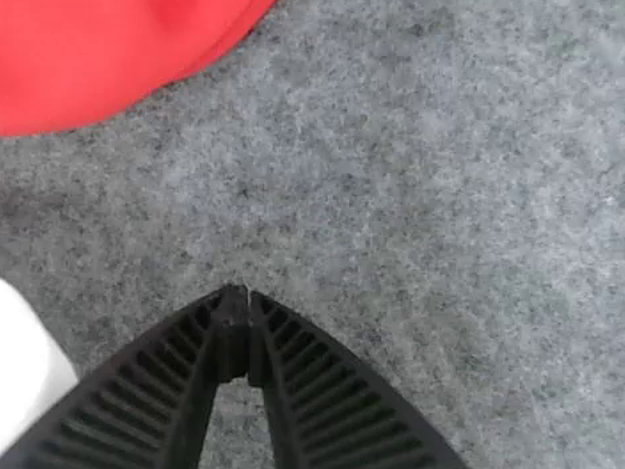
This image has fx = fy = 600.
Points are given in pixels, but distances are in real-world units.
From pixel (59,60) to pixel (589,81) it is 126 mm.
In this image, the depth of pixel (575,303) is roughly 142 mm.
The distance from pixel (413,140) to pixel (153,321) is 74 mm.
